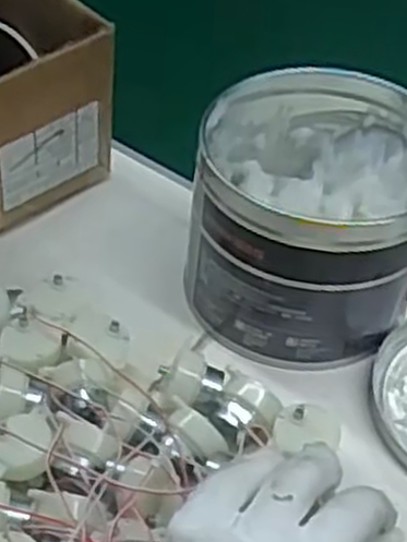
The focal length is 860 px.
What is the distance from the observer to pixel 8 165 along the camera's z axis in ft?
1.65

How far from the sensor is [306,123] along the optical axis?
0.52 metres

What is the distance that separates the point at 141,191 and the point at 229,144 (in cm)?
9.1

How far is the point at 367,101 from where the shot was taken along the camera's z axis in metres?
0.50

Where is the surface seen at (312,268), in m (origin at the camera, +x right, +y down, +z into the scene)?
(0.056, 0.000, 0.460)

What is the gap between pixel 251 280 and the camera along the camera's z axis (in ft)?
1.52

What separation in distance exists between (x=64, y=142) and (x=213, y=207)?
12.5cm

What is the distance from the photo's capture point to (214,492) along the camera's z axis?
0.35 metres

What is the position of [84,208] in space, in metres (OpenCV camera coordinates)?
(-0.077, -0.039, 0.563)

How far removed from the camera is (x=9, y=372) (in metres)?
0.42

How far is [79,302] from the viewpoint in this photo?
469 millimetres

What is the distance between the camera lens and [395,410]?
1.503ft

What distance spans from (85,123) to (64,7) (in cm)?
6.7

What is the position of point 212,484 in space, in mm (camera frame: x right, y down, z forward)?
(4, 88, 349)

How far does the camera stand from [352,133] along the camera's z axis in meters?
0.52

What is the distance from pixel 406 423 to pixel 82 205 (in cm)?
24.6

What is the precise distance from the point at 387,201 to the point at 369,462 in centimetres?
15.0

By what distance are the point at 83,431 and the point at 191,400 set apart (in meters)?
0.06
